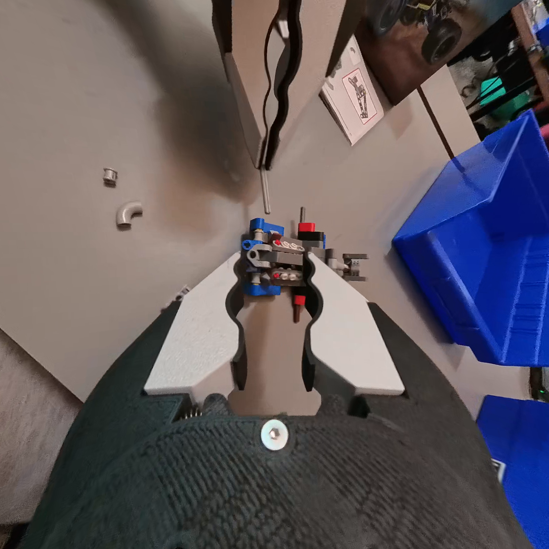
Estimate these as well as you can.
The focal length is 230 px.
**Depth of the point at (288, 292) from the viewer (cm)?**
20.7 cm

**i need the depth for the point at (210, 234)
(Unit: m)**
0.180 m

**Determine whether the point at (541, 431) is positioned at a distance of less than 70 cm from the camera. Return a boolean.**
true

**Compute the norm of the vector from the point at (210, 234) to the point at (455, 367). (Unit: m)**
0.374 m

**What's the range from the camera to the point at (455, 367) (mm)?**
324 mm

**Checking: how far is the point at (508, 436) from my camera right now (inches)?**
13.3 in

